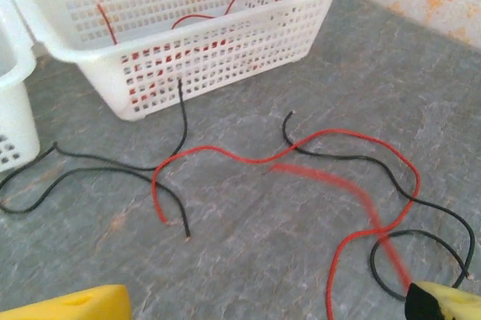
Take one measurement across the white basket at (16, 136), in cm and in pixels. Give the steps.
Actual size ≈ 14.9 cm
Edge pixels: (17, 13), (17, 165)
Size in pixels = 165 − 13 = 152 px
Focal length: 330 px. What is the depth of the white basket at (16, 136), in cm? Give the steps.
Distance from the camera = focal length × actual size ÷ size in pixels = 330 × 14.9 ÷ 152 = 32.3 cm
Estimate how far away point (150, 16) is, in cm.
50.8
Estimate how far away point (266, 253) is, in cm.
27.2
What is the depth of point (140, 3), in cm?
49.2
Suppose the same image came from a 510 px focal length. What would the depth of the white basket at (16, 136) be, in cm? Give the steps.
Distance from the camera = focal length × actual size ÷ size in pixels = 510 × 14.9 ÷ 152 = 50.0 cm
